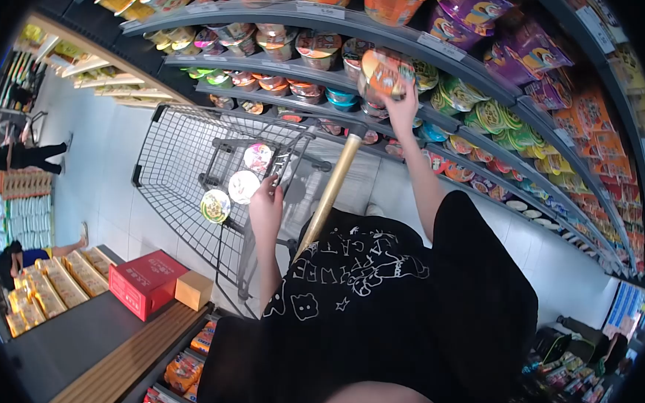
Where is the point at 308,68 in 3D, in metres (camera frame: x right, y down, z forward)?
(-0.044, -0.437, 0.653)

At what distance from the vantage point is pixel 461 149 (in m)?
0.865

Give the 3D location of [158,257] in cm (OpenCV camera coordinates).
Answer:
(-120.9, 40.6, 131.8)

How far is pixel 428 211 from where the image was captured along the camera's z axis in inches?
16.83

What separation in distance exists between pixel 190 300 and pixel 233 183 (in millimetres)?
931

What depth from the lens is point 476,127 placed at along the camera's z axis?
61.1cm

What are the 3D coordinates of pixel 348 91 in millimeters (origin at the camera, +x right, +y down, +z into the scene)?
(90, -387, 730)

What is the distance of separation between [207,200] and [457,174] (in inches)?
53.53

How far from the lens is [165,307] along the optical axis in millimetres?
1055

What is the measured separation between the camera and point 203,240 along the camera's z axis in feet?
2.258

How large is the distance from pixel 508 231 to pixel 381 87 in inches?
75.18

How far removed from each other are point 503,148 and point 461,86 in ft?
1.233

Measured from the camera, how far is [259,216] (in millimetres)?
394

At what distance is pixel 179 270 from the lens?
1.338 m

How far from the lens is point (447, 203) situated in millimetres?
320

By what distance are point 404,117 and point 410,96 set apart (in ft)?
0.177

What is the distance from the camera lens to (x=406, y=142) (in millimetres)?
451

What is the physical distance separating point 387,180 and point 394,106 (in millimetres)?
972
